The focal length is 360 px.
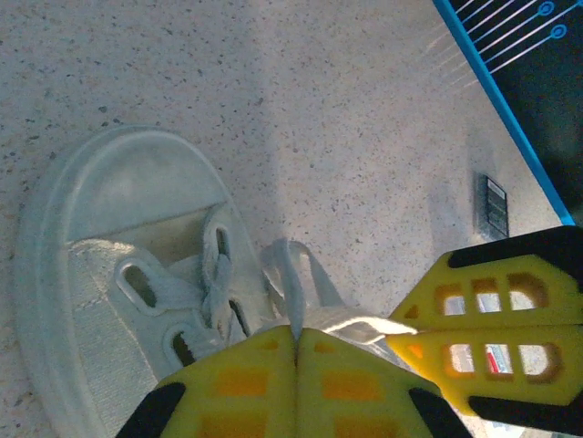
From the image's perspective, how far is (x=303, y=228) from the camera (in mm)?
250

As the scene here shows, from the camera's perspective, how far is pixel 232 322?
14.0cm

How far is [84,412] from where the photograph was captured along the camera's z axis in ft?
0.375

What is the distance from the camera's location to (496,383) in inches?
3.95

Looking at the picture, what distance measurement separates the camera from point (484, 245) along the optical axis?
11.2cm

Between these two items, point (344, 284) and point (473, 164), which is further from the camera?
point (473, 164)

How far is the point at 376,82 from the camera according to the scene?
14.11 inches

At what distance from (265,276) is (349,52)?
0.886 feet

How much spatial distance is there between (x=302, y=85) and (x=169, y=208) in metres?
0.189

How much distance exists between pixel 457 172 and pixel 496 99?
255mm

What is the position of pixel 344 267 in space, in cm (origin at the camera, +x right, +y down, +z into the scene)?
(3.9, 3.6, 26.2)

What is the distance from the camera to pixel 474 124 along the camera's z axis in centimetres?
46.3

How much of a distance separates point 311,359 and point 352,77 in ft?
1.032

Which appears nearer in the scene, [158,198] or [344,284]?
[158,198]

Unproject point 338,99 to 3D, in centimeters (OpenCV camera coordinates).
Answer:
(4.2, -10.5, 31.4)

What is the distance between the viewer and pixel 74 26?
19.9cm

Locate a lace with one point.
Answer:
(293,283)

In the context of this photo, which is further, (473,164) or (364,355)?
(473,164)
